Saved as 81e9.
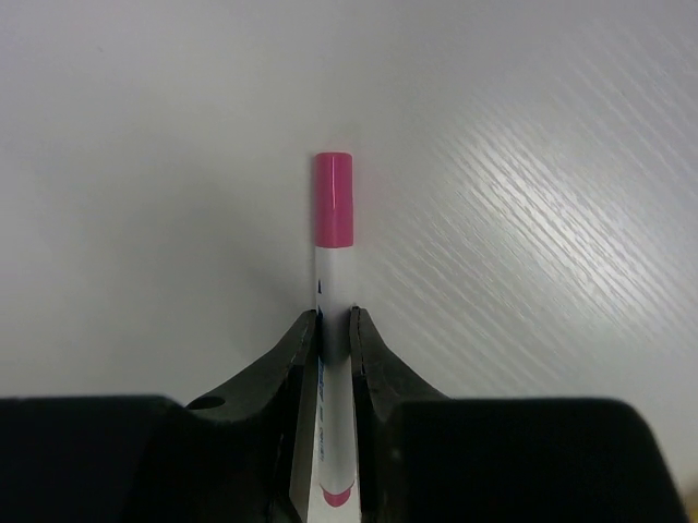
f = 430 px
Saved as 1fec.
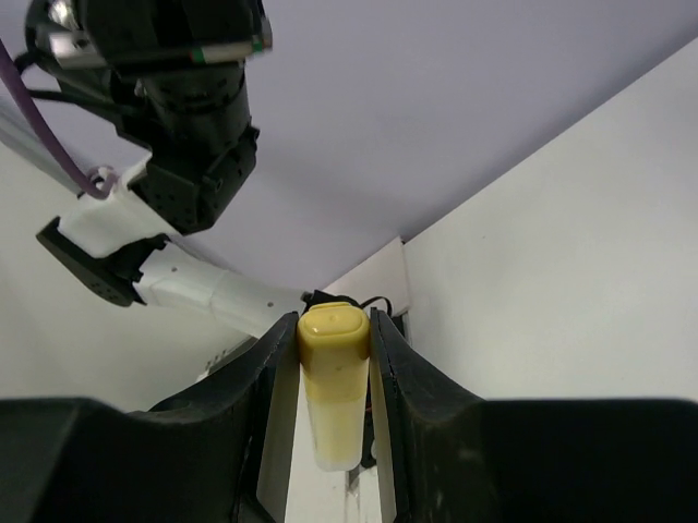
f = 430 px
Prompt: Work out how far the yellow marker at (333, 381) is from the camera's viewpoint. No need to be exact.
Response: The camera is separated from the yellow marker at (333, 381) by 5 inches.

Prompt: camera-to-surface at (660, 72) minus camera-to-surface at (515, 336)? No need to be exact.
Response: The surface at (660, 72) is more remote from the camera than the surface at (515, 336) by 4 inches.

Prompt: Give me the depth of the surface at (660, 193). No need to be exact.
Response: The camera sees the surface at (660, 193) at a depth of 17 inches.

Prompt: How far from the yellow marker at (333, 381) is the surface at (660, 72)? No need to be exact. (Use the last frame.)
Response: Measured point to point, the surface at (660, 72) and the yellow marker at (333, 381) are 24 inches apart.

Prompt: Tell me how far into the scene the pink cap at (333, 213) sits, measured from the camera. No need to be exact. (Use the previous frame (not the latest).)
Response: The photo places the pink cap at (333, 213) at a depth of 5 inches.

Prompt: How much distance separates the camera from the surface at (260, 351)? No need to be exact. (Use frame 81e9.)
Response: As far as I can tell, the surface at (260, 351) is 6 inches from the camera.

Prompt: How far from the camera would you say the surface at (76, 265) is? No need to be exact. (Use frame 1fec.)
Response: Relative to the camera, the surface at (76, 265) sits at a depth of 18 inches.

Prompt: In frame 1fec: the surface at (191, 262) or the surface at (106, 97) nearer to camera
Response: For the surface at (191, 262) versus the surface at (106, 97), closer to the camera is the surface at (106, 97).

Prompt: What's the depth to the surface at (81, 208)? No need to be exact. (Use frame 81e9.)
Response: The camera sees the surface at (81, 208) at a depth of 6 inches.

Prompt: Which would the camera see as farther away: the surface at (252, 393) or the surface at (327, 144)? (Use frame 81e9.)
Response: Between the surface at (252, 393) and the surface at (327, 144), the one lying at greater depth is the surface at (327, 144).

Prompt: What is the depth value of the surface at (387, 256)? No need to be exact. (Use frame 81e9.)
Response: The distance between the lens and the surface at (387, 256) is 6 inches.

